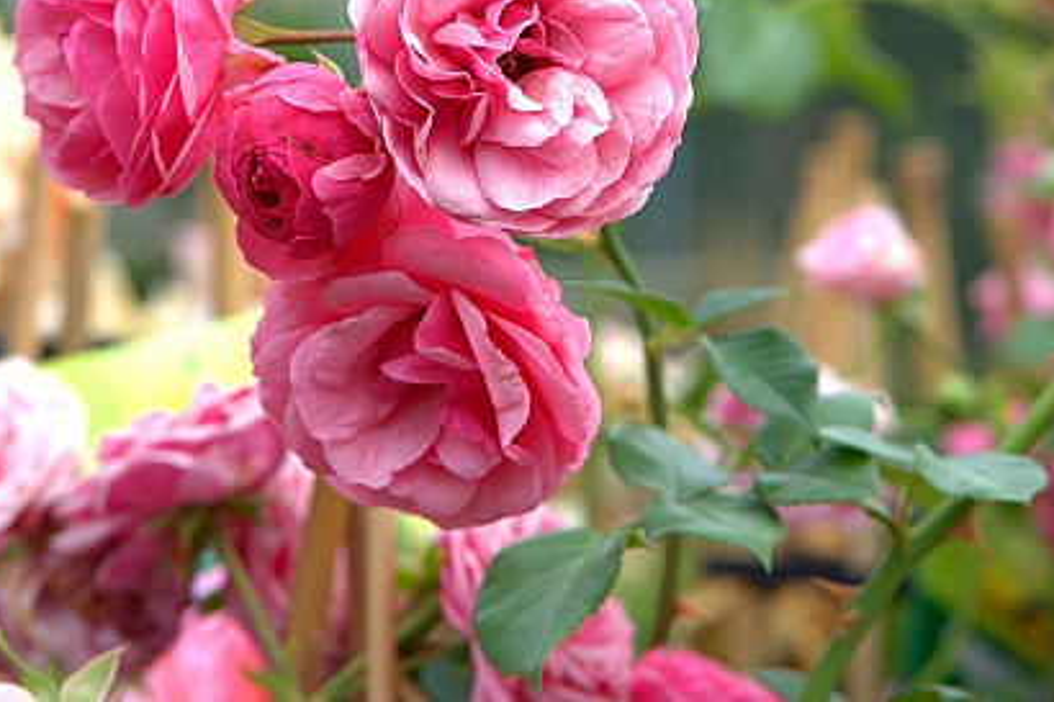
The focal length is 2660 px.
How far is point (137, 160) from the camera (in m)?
0.447
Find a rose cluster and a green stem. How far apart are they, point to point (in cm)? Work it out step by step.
Rose cluster: pixel (384, 160), depth ≈ 43.8 cm
Green stem: pixel (659, 417), depth ≈ 52.3 cm
Offset across the image ≈ 7.1 cm
Depth offset = 52.3 − 43.8 = 8.5 cm
Straight-line distance = √(offset across the image² + depth offset²) = √(7.1² + 8.5²) = 11.1 cm
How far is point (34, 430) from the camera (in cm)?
57.9
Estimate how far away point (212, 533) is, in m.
0.556
